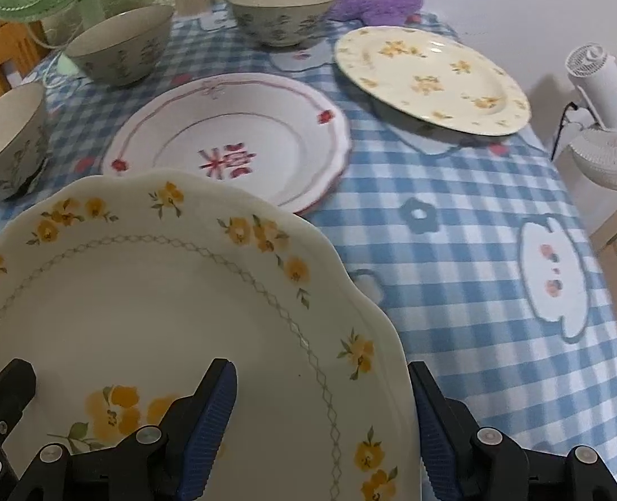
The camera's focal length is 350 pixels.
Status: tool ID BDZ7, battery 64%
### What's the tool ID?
The tool ID is BDZ7.

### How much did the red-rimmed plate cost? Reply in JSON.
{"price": null, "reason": "can't tell from the photo"}

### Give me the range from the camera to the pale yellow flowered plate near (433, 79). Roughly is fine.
33 centimetres

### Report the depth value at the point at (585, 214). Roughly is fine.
97 centimetres

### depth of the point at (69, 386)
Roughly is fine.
12 centimetres

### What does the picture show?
A gripper's black fingers are at a large cream plate with yellow flowers, with more plates and bowls on a blue and white checked tablecloth.

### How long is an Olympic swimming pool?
An Olympic swimming pool is 50 metres long.

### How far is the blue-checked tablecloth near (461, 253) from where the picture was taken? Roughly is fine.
22 centimetres

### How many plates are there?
There are three plates.

